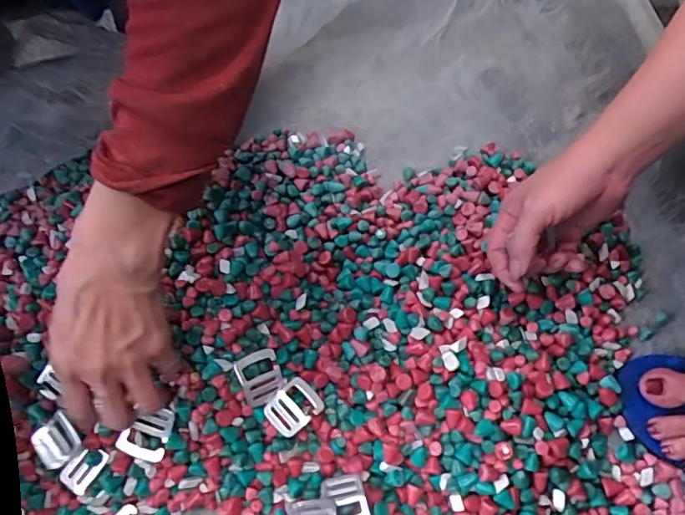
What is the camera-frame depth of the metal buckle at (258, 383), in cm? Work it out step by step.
Edge pixels: (247, 355), (267, 402)
Real size across the line of sight: about 4.4 cm
Apparent size = sqrt((267 - 247)^2 + (402 - 355)^2) = 51 px
Focal length: about 530 px
Distance = focal length * real size / apparent size = 530 * 4.4 / 51 = 45.7 cm
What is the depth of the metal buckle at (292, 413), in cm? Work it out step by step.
Edge pixels: (271, 425), (313, 389)
Real size across the line of sight: about 4.7 cm
Apparent size = sqrt((313 - 271)^2 + (425 - 389)^2) = 55 px
Distance = focal length * real size / apparent size = 530 * 4.7 / 55 = 45.3 cm
